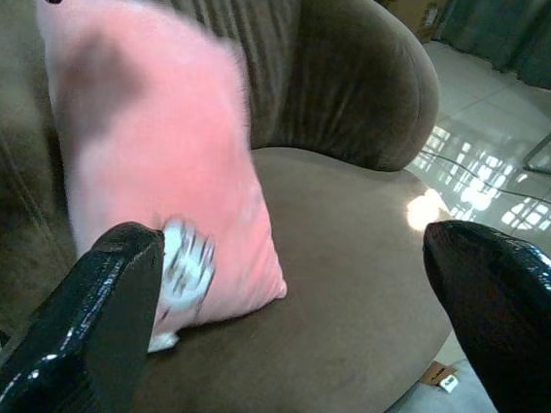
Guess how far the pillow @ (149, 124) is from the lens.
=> Roughly 37.6 cm
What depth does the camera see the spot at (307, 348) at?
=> Roughly 45.8 cm
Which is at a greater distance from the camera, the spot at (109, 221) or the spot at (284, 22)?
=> The spot at (284, 22)
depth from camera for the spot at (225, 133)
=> Roughly 42.2 cm
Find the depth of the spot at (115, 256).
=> Roughly 7.4 cm
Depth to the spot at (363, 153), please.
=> Roughly 78.7 cm
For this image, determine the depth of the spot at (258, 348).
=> Roughly 44.7 cm
